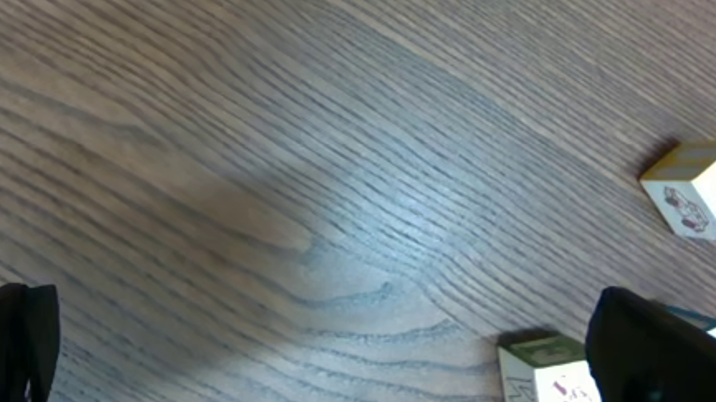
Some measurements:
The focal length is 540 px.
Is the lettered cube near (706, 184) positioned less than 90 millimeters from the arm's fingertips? Nope
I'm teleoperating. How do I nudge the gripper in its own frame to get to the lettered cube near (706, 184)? 162 millimeters right, 42 millimeters down, 111 millimeters forward
